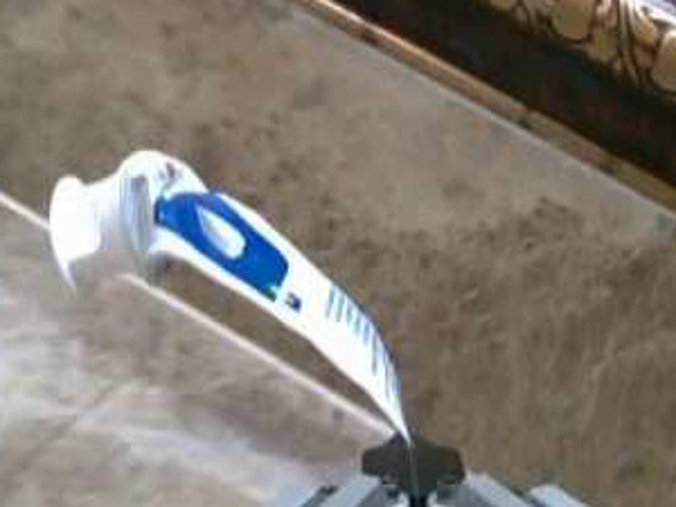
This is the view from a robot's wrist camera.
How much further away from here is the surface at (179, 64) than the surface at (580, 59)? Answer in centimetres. about 5.9 centimeters
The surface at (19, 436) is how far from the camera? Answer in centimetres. about 27.4 centimeters
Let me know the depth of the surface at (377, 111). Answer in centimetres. about 31.3 centimeters
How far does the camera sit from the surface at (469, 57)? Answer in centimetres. about 29.6 centimeters
